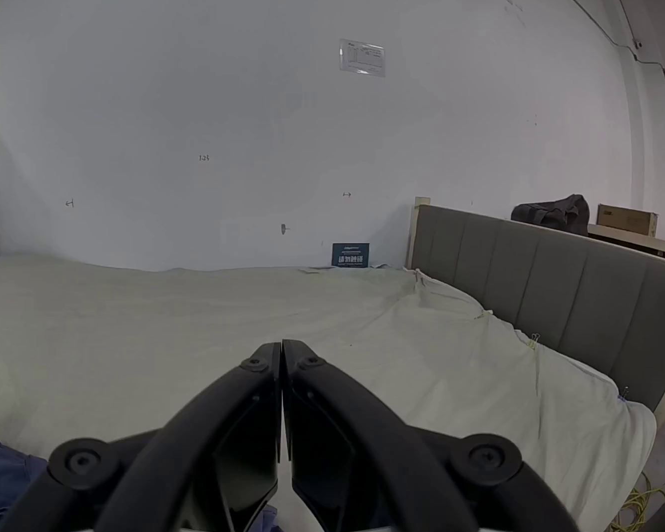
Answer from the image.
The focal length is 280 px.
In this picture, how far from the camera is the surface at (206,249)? approx. 1090 mm
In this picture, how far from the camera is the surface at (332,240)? approx. 1245 mm
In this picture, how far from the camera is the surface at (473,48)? approx. 1168 mm
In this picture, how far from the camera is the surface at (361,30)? approx. 991 mm
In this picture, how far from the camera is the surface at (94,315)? approx. 571 mm
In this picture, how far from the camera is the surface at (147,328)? approx. 590 mm
